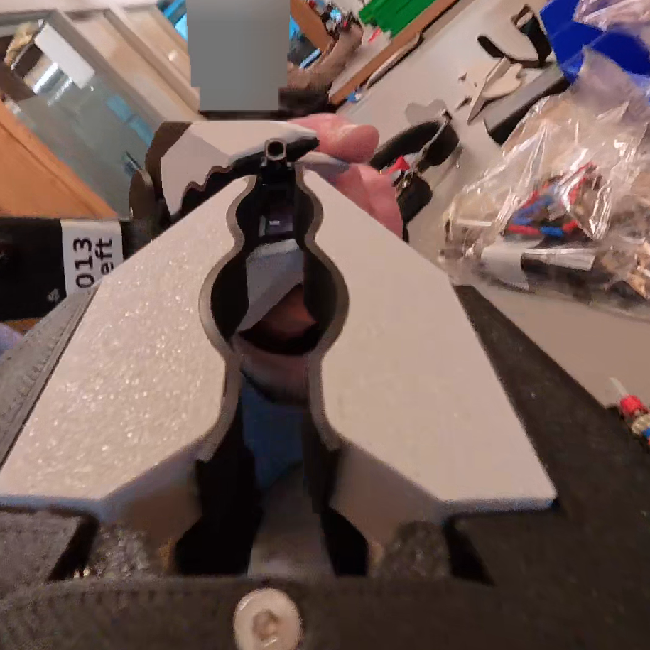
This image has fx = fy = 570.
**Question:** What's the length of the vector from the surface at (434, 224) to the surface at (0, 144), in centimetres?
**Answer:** 50.2 centimeters.

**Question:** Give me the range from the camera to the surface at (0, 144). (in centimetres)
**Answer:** 61.2 centimeters.

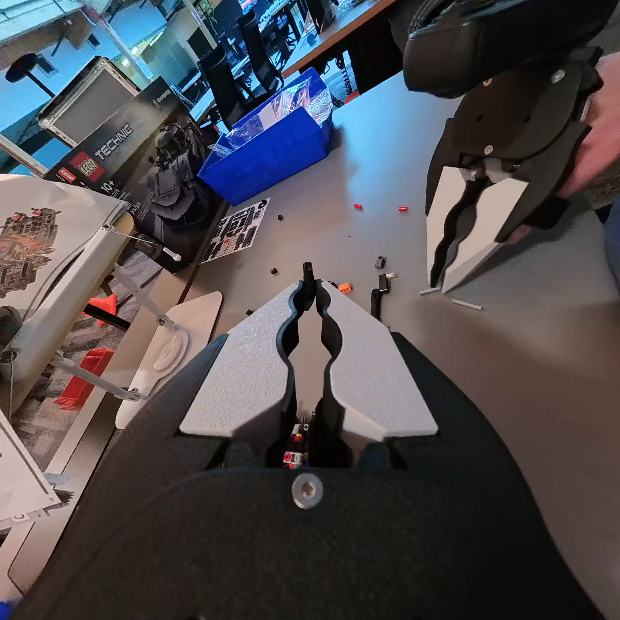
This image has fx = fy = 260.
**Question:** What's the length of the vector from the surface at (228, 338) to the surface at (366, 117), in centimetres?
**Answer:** 62.0 centimeters.

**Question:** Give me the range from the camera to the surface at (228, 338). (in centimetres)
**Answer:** 9.3 centimeters.

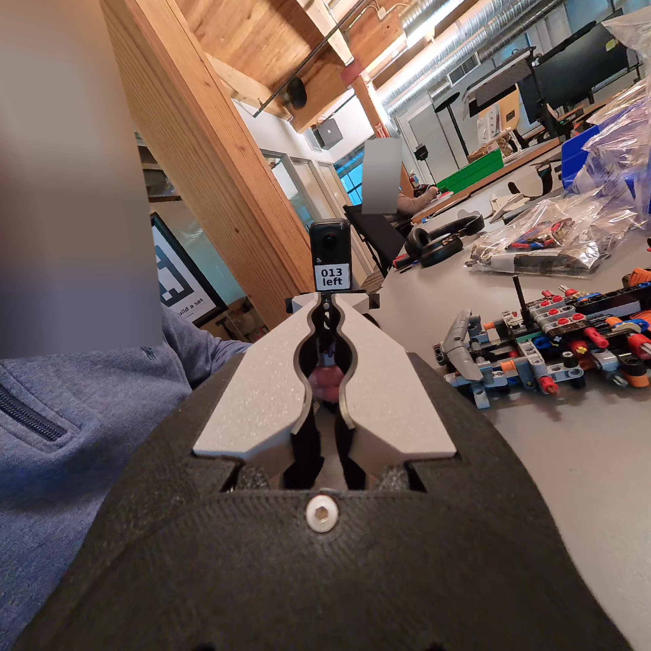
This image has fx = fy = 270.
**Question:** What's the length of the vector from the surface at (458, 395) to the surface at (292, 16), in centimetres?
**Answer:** 495.9 centimeters.

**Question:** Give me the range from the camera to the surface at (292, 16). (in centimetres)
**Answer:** 329.6 centimeters.

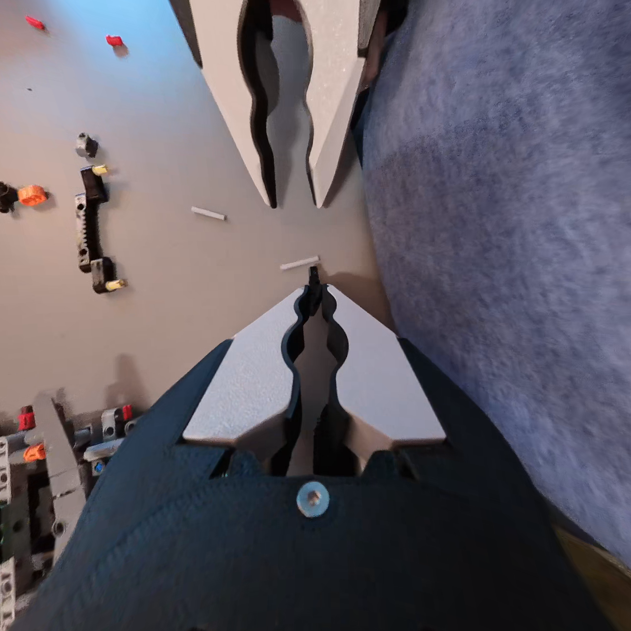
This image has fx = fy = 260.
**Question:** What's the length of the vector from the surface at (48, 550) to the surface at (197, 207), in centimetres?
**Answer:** 20.7 centimeters.

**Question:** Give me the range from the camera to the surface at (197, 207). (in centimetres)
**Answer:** 17.2 centimeters.

